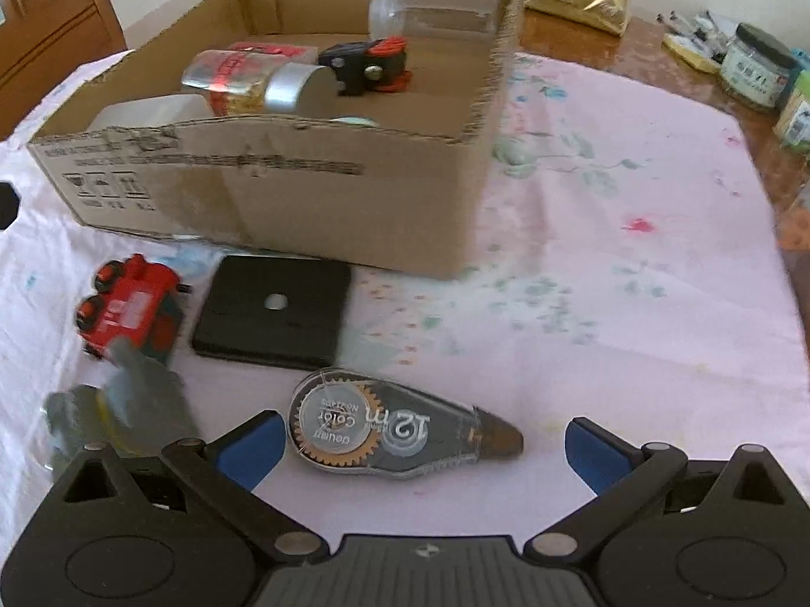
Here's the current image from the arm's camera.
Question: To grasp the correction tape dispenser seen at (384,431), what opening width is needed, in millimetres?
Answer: 33 millimetres

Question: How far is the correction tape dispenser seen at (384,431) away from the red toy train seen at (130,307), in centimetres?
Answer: 12.0 centimetres

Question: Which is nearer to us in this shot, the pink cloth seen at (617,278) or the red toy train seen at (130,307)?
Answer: the red toy train

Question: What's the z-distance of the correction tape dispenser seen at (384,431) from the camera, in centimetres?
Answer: 15.0 centimetres

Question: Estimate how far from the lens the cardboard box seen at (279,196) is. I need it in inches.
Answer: 6.3 inches

